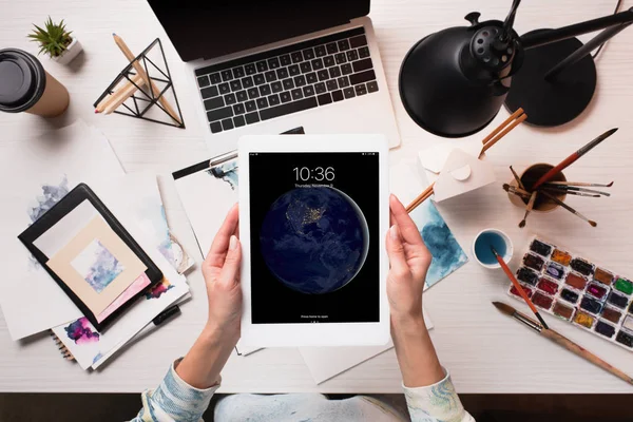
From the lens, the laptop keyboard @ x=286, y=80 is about 79.4 centimeters away.
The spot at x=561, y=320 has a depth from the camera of 79.0 centimeters.
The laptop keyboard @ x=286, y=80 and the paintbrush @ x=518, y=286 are 43.9 centimeters apart.
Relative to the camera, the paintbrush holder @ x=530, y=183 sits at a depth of 77.7 centimeters.
